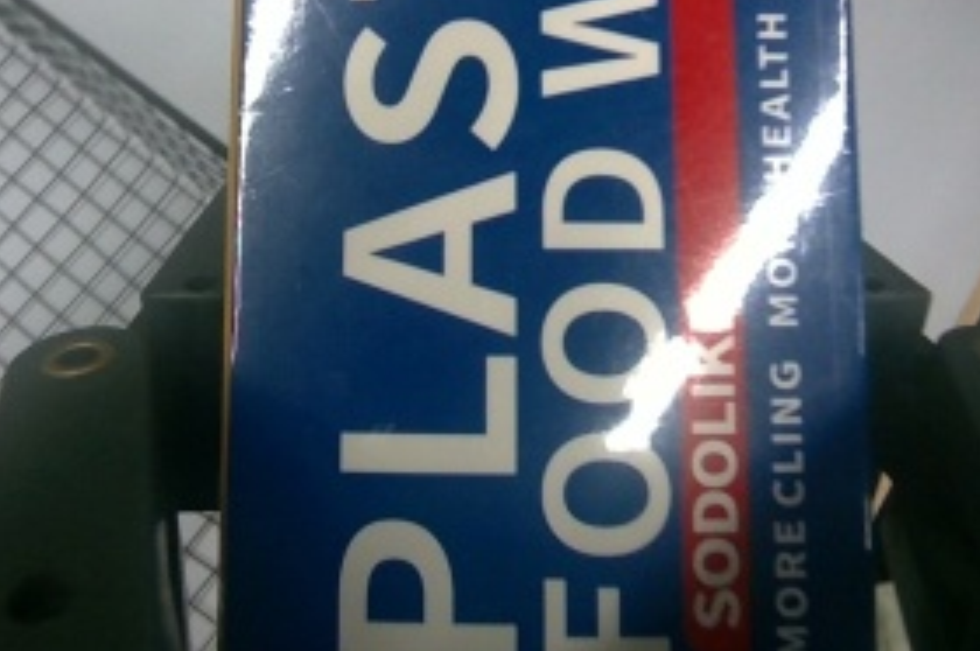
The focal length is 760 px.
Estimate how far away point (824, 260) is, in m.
0.072
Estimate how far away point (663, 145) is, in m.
0.073
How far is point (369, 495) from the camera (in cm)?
7.1
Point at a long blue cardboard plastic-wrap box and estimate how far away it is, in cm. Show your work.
Location: (551, 474)
Opposite edges: (236, 241), (859, 241)
Apparent size = 859 - 236 = 623 px
True size ≈ 6.0 cm
Distance from the camera = focal length * true size / apparent size = 760 * 6.0 / 623 = 7.3 cm
